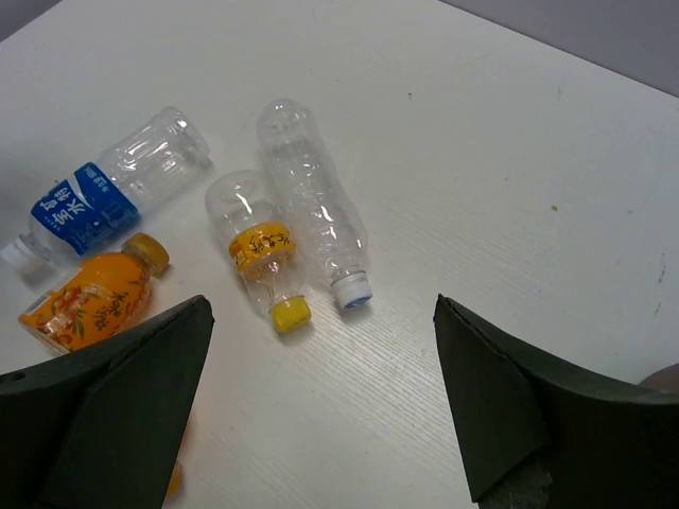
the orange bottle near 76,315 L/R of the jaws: Left
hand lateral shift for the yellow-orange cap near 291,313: 3.5 centimetres left
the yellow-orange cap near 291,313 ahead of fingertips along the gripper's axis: 10.4 centimetres
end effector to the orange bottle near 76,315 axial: 8.3 centimetres
